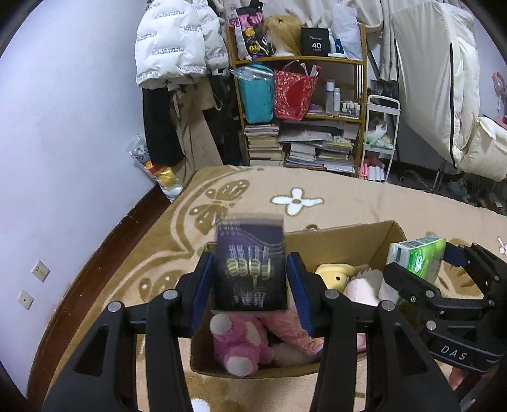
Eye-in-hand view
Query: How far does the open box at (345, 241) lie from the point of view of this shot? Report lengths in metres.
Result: about 0.221 m
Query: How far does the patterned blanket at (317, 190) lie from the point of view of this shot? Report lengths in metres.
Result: about 0.445 m
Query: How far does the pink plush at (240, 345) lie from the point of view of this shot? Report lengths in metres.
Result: about 0.135 m
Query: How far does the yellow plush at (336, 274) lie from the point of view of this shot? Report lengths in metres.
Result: about 0.228 m
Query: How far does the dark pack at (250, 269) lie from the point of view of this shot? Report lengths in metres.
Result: about 0.106 m
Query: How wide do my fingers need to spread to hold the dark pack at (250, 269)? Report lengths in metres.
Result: about 0.039 m
